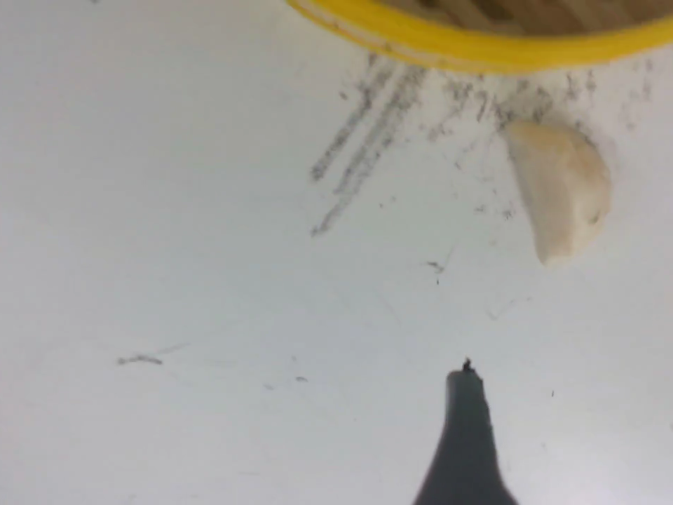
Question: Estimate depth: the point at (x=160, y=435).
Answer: Roughly 264 mm

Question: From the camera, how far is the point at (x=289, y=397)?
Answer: Roughly 259 mm

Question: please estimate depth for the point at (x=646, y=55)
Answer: Roughly 229 mm

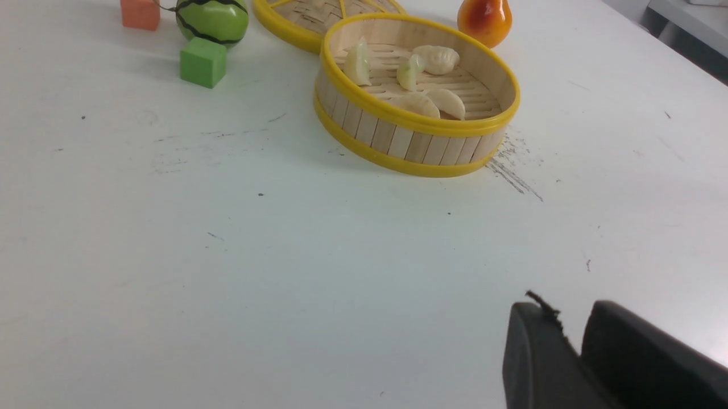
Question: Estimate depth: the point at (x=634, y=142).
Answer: Roughly 727 mm

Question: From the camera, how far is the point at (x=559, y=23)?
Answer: Roughly 1025 mm

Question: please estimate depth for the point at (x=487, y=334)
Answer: Roughly 414 mm

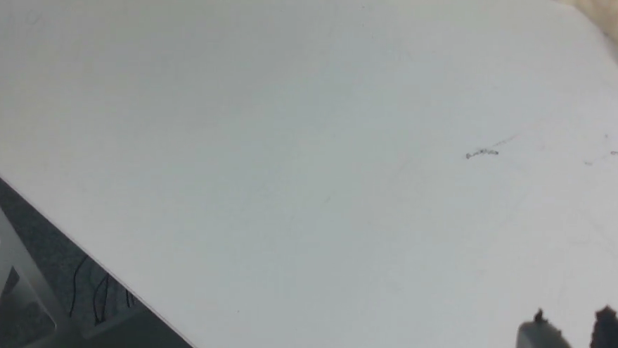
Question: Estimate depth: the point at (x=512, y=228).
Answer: Roughly 326 mm

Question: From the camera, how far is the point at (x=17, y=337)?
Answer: Roughly 564 mm

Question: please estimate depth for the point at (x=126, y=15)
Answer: Roughly 419 mm

